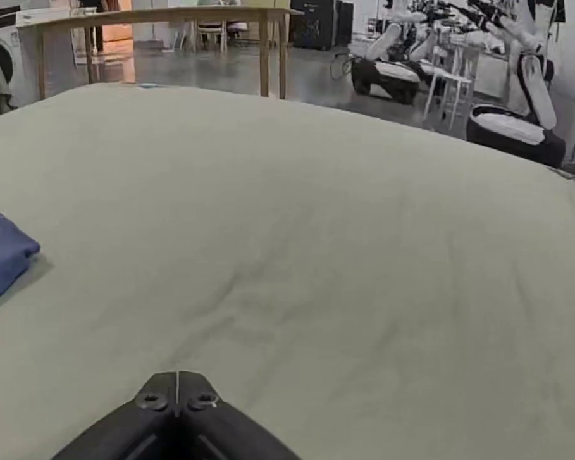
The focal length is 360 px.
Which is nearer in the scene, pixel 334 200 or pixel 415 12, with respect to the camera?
pixel 334 200

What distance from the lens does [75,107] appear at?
0.799 m

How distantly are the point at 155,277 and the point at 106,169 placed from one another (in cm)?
26.9

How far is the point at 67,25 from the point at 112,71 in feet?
10.313

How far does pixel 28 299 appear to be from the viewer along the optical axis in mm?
244

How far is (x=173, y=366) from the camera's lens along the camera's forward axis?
0.745 ft

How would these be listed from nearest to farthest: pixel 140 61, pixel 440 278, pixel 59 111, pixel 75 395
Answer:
pixel 75 395, pixel 440 278, pixel 59 111, pixel 140 61

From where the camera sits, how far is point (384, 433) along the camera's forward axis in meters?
0.211

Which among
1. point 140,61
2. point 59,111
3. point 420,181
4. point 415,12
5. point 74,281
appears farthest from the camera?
point 140,61

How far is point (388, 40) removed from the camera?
3245 mm

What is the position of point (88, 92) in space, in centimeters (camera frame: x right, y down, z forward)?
(-60.8, -44.7, 95.9)

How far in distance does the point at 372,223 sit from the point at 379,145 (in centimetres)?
33.4

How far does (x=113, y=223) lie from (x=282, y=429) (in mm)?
284

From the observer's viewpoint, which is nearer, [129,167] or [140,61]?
[129,167]

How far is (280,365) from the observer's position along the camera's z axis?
24.6 cm

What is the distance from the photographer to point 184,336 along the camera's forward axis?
252mm

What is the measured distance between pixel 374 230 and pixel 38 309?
36.4 cm

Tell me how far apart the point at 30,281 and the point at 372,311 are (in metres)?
0.308

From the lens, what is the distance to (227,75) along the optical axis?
165.27 inches

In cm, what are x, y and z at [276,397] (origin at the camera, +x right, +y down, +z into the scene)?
(-0.3, 10.9, 22.3)

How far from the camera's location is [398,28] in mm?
3149

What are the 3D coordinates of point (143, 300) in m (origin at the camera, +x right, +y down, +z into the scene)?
(-0.116, 0.060, 0.274)

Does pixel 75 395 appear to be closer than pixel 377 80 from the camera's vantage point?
Yes
